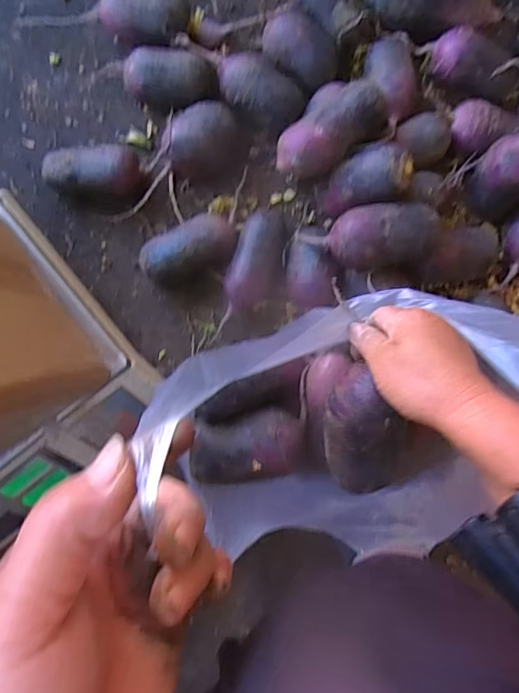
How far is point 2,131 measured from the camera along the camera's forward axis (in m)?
0.595

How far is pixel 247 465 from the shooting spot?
18.66 inches

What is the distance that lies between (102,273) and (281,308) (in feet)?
0.741

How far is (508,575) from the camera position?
0.315 meters

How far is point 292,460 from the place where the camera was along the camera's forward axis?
19.20 inches

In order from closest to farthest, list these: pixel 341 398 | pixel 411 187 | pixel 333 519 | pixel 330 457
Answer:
pixel 333 519
pixel 341 398
pixel 330 457
pixel 411 187

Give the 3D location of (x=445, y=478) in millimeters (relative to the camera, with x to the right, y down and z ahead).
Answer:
(163, 116, 433)

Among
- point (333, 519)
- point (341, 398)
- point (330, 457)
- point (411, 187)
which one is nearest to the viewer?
point (333, 519)

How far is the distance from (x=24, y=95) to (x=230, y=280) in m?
0.344

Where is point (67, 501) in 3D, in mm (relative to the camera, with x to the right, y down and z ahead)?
(-58, 47, 148)

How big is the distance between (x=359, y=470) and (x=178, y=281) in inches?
11.73

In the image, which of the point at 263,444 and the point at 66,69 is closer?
the point at 263,444

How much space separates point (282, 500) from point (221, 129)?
405 mm

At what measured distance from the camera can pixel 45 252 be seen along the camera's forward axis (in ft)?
1.704

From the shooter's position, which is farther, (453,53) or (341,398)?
(453,53)

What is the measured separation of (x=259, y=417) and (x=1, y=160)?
1.462 ft

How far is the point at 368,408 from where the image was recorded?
0.400 m

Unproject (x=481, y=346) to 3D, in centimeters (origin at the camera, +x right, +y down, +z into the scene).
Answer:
(15.8, 0.0, 34.8)

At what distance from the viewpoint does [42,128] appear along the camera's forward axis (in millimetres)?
601

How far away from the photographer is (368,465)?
42.7 centimetres

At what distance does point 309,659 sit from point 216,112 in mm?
530

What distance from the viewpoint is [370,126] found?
51.8 cm
